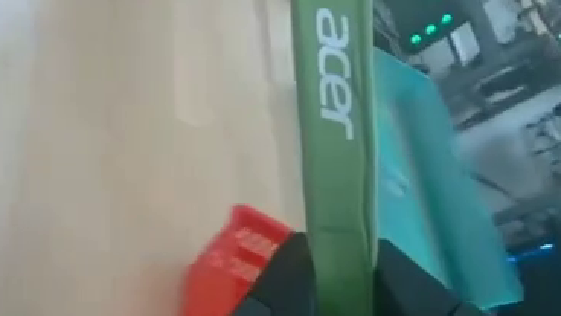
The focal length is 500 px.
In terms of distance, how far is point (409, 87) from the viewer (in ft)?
1.822

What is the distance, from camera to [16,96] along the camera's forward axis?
247 mm

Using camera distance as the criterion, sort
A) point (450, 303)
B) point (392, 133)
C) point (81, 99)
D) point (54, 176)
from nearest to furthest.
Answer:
point (450, 303)
point (54, 176)
point (81, 99)
point (392, 133)

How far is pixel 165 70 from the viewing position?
33.5cm

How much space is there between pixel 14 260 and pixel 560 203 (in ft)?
10.431

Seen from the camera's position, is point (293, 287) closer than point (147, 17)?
Yes

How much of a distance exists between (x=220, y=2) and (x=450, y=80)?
305.7 centimetres

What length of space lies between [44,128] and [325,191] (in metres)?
0.209

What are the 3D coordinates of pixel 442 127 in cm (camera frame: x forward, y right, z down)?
(55.5, 18.3, -3.4)

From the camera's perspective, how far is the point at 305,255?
0.295 feet

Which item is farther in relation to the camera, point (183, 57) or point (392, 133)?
point (392, 133)

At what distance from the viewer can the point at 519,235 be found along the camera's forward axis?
109.24 inches

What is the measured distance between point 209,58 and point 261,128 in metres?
0.065

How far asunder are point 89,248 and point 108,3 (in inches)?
6.45

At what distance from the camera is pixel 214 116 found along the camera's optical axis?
353mm

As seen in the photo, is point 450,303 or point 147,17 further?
point 147,17

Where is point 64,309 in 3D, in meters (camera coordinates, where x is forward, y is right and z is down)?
(0.218, -0.096, 0.067)

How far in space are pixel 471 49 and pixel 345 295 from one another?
3.363 metres

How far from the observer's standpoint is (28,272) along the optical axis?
21.4 cm

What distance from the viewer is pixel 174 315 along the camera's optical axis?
258mm

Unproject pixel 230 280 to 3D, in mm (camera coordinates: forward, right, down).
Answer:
(229, -23, 57)

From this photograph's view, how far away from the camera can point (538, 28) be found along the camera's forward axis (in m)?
2.935

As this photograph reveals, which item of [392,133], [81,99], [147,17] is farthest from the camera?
[392,133]
